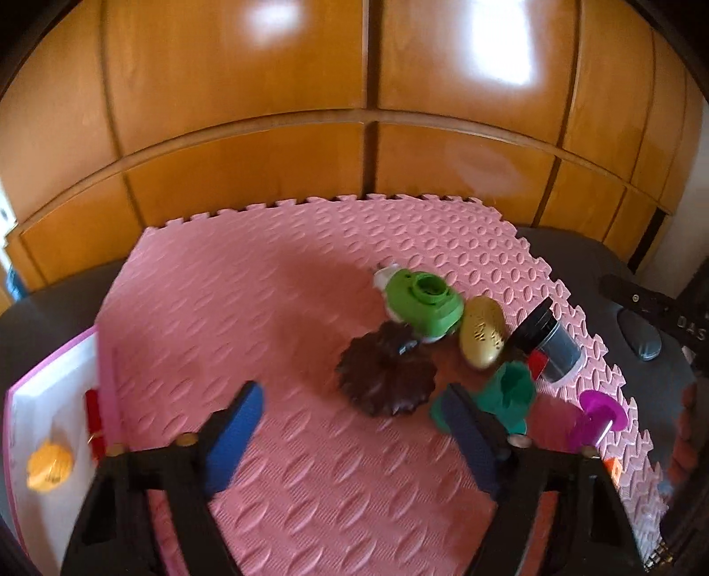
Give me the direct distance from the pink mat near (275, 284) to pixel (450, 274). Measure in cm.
18.2
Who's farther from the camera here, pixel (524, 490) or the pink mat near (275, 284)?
pink mat near (275, 284)
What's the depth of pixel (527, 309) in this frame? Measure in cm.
25.0
